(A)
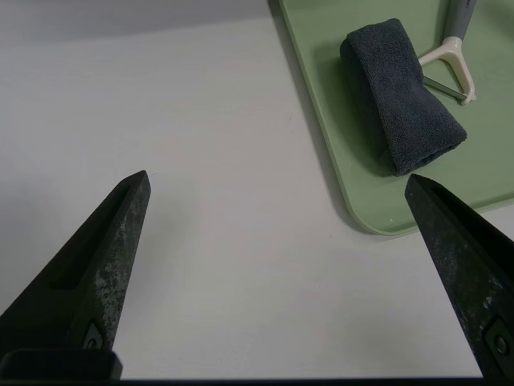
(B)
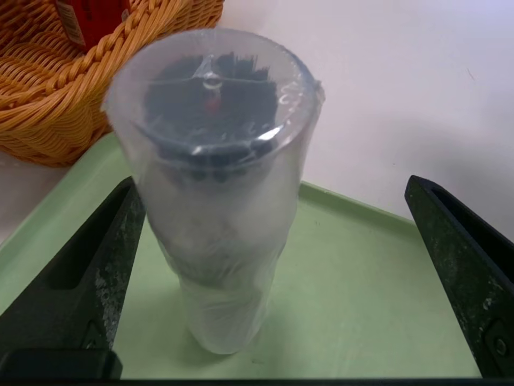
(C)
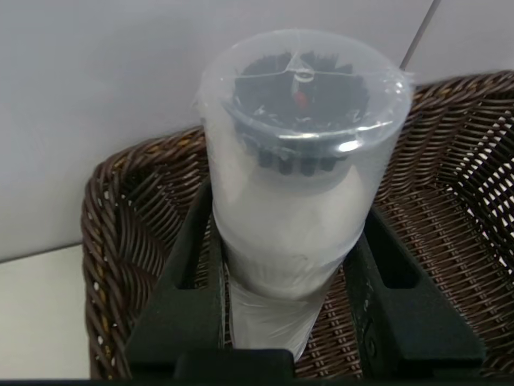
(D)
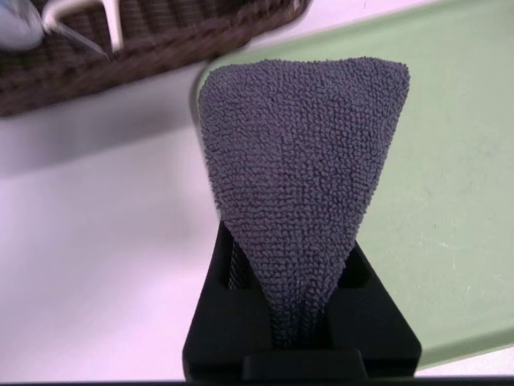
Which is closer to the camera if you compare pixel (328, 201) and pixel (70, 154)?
pixel (328, 201)
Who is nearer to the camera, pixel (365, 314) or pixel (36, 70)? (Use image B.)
pixel (365, 314)
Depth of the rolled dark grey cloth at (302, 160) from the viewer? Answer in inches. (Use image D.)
3.4
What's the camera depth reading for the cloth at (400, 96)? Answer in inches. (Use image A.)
10.6
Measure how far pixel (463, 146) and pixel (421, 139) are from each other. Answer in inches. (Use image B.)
1.3
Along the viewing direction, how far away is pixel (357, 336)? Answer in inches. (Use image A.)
10.3
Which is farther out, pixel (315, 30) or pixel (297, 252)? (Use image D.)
pixel (315, 30)
